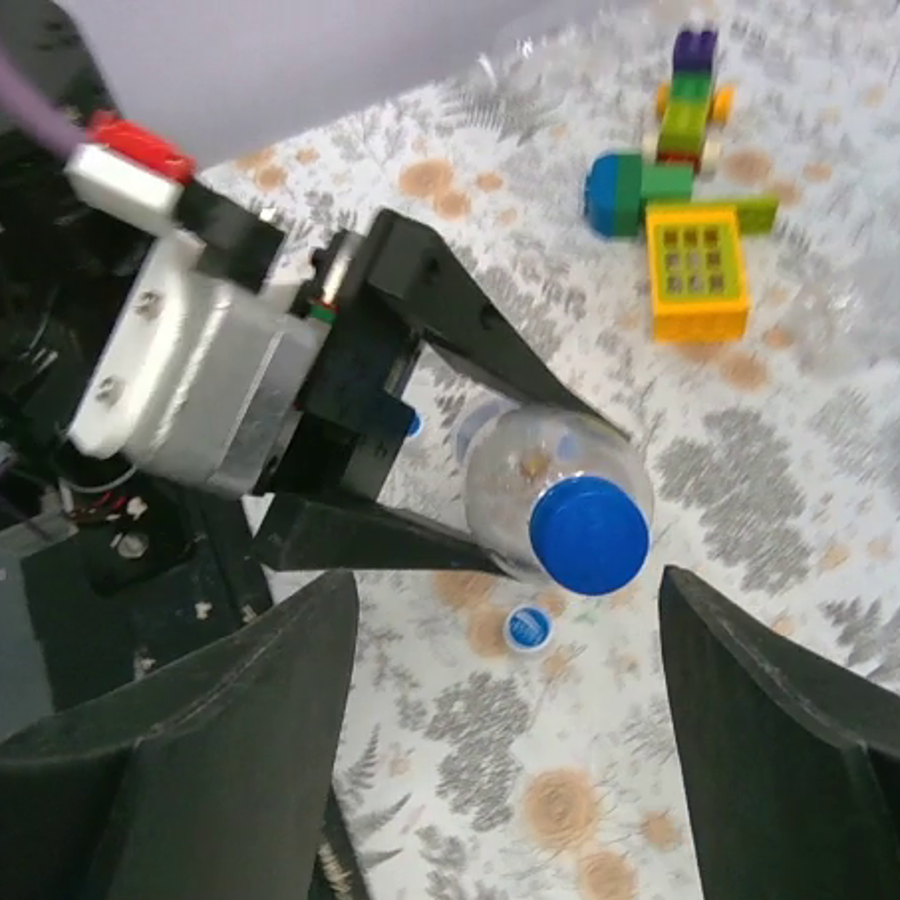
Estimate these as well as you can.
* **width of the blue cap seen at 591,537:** 3.2 cm
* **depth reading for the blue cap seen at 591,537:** 20.5 cm
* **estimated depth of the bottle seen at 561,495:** 20.7 cm
